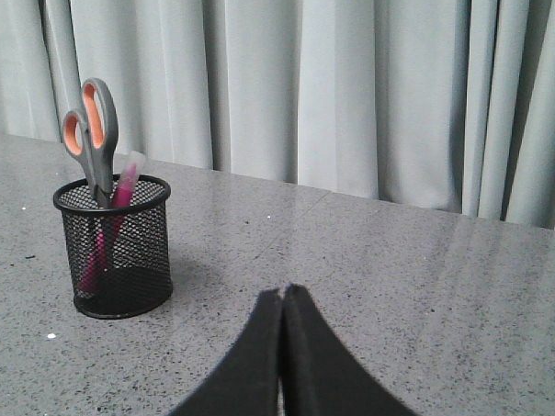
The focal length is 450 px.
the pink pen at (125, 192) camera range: 388 mm
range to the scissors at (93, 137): 386 mm
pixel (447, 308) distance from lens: 393 mm
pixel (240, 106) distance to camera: 706 mm
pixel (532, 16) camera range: 536 mm
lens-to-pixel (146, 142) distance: 844 mm
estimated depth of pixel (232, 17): 653 mm
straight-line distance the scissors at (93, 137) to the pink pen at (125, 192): 54 mm
